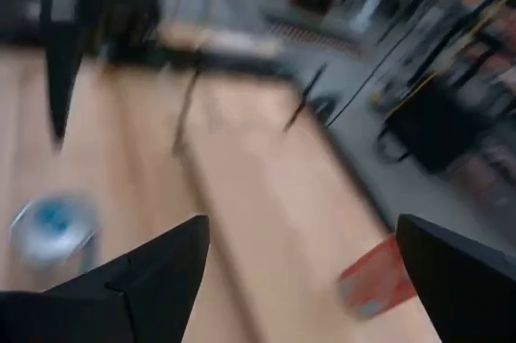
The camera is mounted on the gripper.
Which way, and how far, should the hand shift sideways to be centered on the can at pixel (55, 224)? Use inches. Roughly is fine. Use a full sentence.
Relative to the jaws, the side-to-side position of the can at pixel (55, 224) is 7 inches to the left.
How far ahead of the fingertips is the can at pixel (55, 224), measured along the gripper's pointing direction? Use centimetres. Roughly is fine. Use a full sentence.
The axial distance from the jaws to the can at pixel (55, 224) is 10 centimetres.
